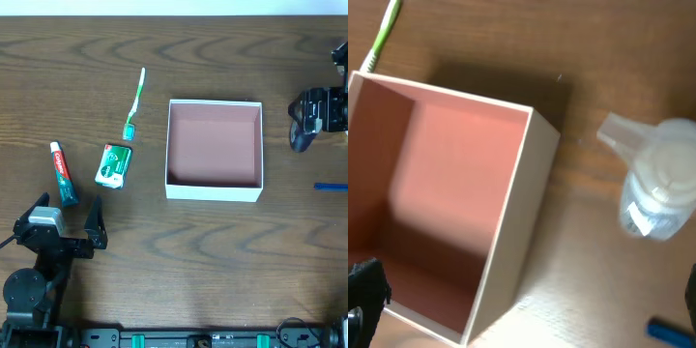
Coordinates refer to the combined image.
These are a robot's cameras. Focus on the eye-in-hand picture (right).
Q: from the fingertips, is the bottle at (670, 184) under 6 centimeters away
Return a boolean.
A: False
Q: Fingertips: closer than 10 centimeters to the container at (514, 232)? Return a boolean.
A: False
